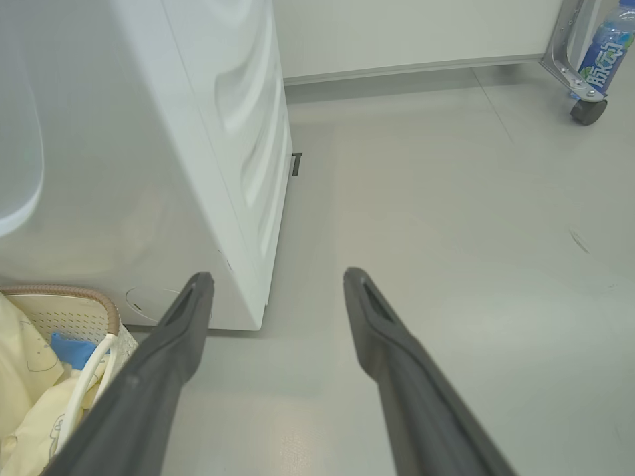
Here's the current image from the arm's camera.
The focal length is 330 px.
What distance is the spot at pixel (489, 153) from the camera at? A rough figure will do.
0.68m

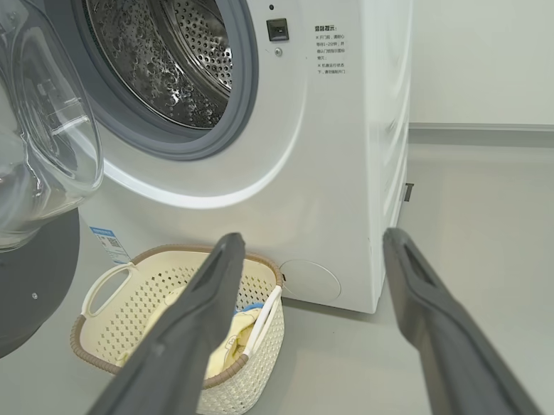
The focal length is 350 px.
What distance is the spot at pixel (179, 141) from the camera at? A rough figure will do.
0.54m

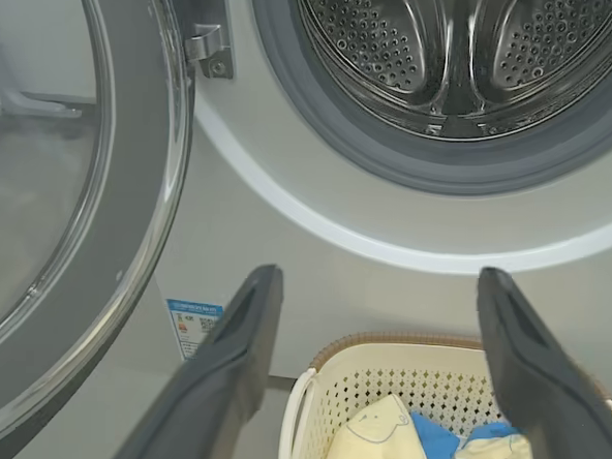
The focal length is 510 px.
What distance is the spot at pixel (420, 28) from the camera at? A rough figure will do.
0.39m

